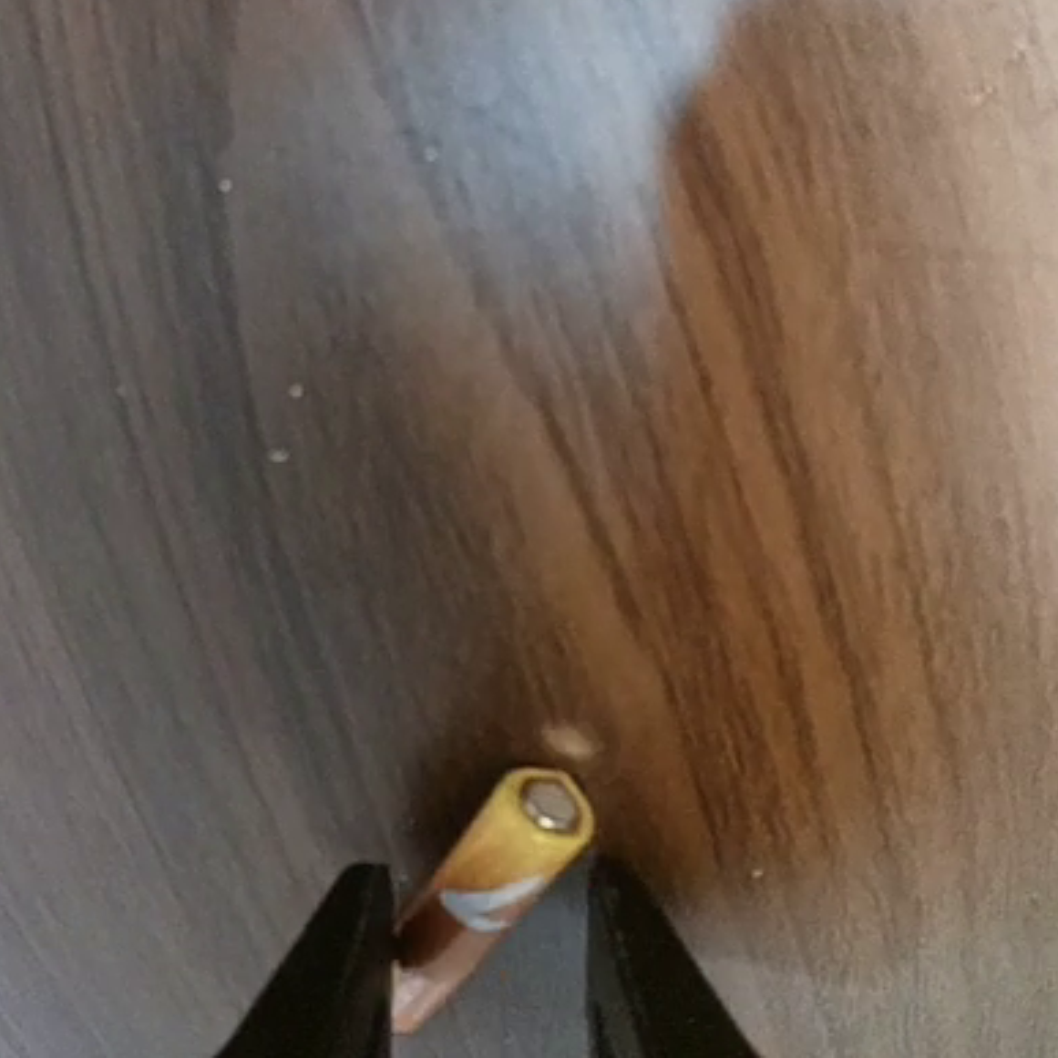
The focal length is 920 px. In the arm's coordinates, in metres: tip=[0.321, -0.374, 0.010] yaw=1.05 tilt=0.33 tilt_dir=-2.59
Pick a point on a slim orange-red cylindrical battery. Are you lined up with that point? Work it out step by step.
Slim orange-red cylindrical battery: at (531, 826)
Where the gripper would land: (490, 907)
Error right in the image ≈ 0.005 m
Error up in the image ≈ 0.014 m
Image right, in the arm's axes = (cos(yaw), sin(yaw)) = (cos(1.05), sin(1.05)) = (0.498, 0.867)
Image up, in the arm's axes = (-sin(yaw), cos(yaw)) = (-0.867, 0.498)
Move = error right × image right + error up × image up = 0.005 × (0.498, 0.867) + 0.014 × (-0.867, 0.498) = (-0.010, 0.011) m
Target = tip + move = (0.321, -0.374) + (-0.010, 0.011) = (0.311, -0.363) m
Distance to move = √((-0.010)² + 0.011²) = 0.015 m
Lined up (within 0.02 m)? 0.015 < 0.02, so yes
